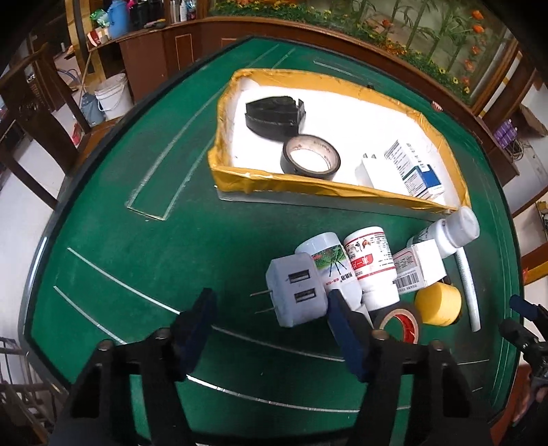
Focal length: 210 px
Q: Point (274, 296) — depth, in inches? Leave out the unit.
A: 4.7
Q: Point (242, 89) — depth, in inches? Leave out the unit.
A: 9.2
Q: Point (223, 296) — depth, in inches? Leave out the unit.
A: 5.9
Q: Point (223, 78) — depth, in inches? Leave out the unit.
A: 10.8
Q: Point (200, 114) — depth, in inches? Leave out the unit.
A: 9.0
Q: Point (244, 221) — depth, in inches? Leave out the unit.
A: 6.9
